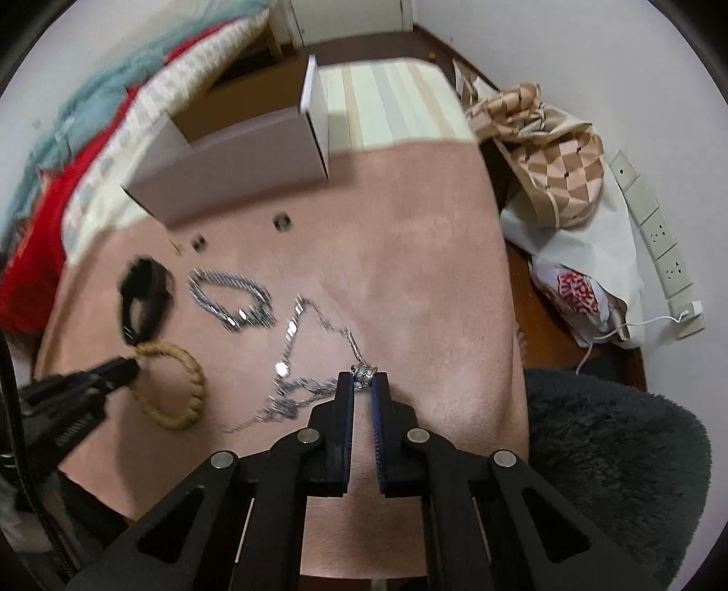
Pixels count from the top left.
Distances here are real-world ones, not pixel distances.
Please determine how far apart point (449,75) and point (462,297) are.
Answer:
1457 millimeters
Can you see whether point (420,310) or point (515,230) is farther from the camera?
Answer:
Point (515,230)
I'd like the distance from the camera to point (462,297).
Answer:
167 millimeters
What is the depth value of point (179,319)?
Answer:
190 millimeters
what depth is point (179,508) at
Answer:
41 millimeters
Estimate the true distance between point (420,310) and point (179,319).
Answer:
183 millimeters
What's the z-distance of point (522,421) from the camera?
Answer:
146 millimeters
